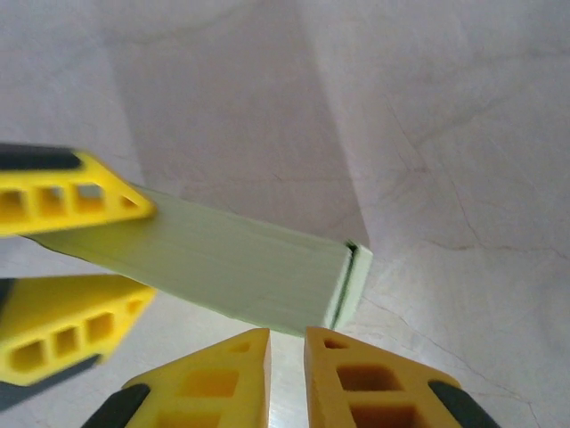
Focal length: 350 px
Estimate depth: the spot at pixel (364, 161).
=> 23.7 cm
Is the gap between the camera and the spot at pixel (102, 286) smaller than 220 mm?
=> yep
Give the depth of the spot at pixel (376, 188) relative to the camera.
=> 23.2 cm
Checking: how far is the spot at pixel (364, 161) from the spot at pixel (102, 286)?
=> 17.3 cm
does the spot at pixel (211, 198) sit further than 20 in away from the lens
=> nope
